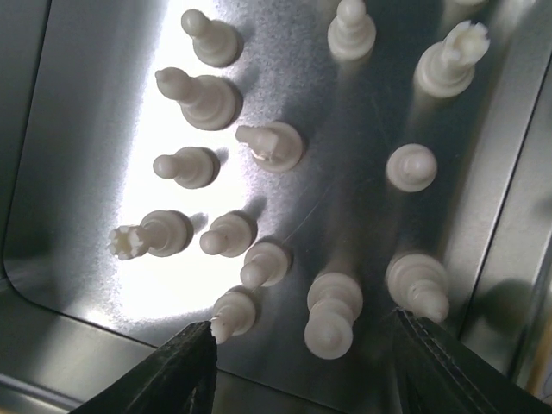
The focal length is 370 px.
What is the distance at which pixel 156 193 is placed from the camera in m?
0.14

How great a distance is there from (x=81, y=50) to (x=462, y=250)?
15.9cm

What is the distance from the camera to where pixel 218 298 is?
0.454ft

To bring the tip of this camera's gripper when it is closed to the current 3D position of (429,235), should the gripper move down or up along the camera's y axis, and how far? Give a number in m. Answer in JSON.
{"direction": "up", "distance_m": 0.025}

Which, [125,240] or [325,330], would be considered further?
[125,240]

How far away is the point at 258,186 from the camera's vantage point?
0.446 feet

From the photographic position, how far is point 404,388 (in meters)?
0.09

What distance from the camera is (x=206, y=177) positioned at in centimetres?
13.6

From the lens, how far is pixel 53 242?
0.506 ft

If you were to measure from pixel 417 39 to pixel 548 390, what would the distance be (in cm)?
13.2

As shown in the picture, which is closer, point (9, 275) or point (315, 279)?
point (315, 279)

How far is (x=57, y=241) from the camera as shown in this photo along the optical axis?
154 millimetres

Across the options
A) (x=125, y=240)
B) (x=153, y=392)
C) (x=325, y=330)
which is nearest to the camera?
(x=153, y=392)

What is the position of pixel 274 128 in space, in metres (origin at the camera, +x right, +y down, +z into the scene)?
(0.000, -0.026, 0.125)

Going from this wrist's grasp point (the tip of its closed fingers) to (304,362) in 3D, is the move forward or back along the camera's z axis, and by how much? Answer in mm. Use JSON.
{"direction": "forward", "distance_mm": 41}

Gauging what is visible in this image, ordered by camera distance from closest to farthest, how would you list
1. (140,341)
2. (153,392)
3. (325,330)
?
(153,392) → (325,330) → (140,341)

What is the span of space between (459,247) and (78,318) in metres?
0.15

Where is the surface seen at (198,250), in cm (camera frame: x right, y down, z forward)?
(-2.9, 1.6, 14.2)

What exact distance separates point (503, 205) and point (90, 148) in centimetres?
15.3

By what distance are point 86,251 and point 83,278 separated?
0.01 metres

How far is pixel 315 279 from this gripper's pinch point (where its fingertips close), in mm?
39

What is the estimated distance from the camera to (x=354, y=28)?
111 millimetres

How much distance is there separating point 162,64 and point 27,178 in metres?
0.07

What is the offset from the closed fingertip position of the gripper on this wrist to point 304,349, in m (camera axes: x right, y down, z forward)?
(0.001, 0.018, 0.041)

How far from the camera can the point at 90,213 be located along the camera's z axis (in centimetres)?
15.0

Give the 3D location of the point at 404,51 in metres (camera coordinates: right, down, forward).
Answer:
(0.044, -0.053, 0.123)

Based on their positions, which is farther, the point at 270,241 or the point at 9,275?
the point at 9,275
